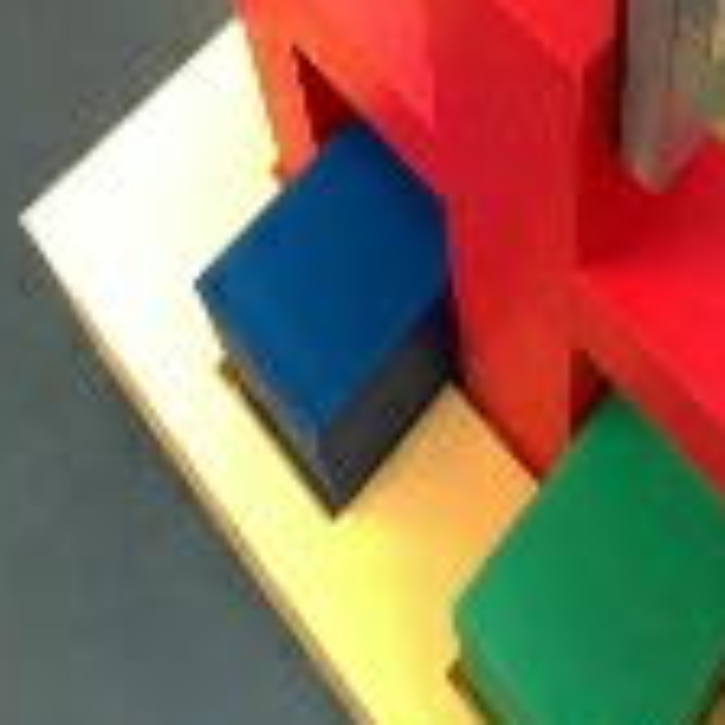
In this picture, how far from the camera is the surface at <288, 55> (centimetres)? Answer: 20
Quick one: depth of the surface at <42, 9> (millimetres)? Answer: 350
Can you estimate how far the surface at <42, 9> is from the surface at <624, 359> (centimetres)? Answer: 26
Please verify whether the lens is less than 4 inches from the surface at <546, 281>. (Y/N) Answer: N
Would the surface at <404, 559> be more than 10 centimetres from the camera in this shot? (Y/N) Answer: Y
